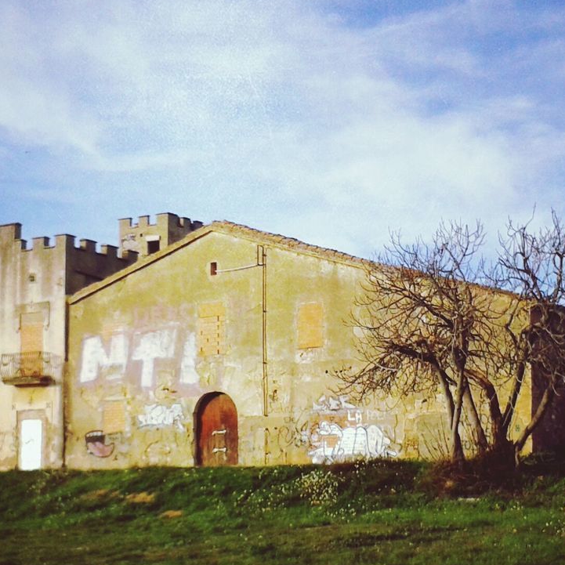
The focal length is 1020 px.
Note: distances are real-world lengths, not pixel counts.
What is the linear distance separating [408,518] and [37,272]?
69.0 ft

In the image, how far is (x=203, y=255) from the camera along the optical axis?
31625 mm

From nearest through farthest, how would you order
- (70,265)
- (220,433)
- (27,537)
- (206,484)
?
(27,537), (206,484), (220,433), (70,265)

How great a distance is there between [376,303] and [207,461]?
7496mm

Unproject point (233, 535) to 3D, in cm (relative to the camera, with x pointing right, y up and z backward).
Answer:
(-88, -459, -1823)

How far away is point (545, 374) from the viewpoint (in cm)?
2385

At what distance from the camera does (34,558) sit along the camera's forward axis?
16836 mm

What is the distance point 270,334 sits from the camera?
29.4 meters

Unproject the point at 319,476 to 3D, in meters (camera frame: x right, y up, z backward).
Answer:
(0.87, -4.57, -23.89)

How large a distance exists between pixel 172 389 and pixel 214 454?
2585 mm

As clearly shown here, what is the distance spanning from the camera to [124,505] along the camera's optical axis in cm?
2456

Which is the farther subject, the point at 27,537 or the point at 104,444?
the point at 104,444

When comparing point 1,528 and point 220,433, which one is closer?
point 1,528

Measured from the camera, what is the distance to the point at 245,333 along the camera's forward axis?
98.4ft

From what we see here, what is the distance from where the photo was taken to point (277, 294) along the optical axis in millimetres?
29511

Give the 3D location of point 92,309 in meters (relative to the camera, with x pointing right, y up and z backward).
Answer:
(-6.40, -0.89, -34.21)

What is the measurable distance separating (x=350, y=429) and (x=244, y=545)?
11121mm

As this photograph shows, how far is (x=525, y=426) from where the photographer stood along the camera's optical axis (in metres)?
24.4

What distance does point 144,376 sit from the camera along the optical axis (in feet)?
106

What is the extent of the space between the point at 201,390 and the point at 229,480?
5.77m

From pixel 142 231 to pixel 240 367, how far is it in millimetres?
13344

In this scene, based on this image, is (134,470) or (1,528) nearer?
(1,528)

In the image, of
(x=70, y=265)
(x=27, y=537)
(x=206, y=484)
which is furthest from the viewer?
(x=70, y=265)
